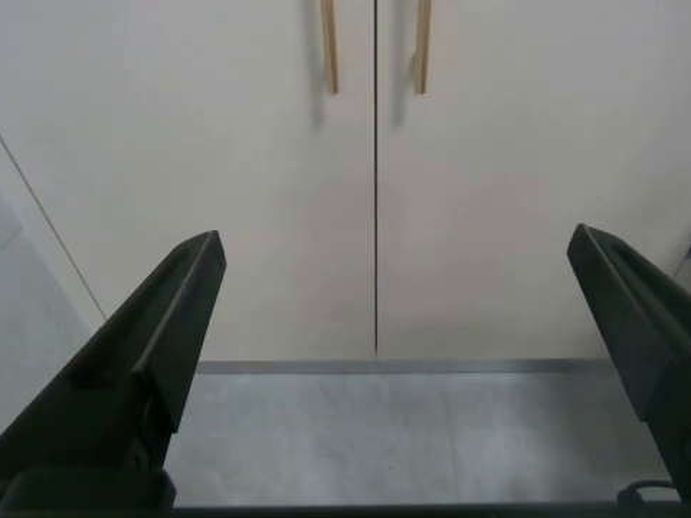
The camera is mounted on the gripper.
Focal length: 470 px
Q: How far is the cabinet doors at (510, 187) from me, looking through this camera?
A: 54.4 centimeters.
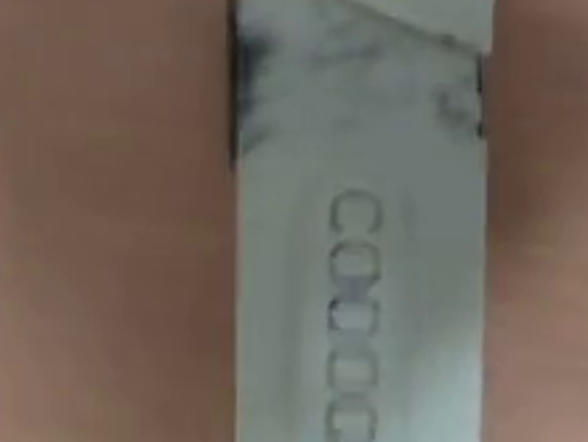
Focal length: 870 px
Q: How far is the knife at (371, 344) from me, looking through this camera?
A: 14.7 centimeters.
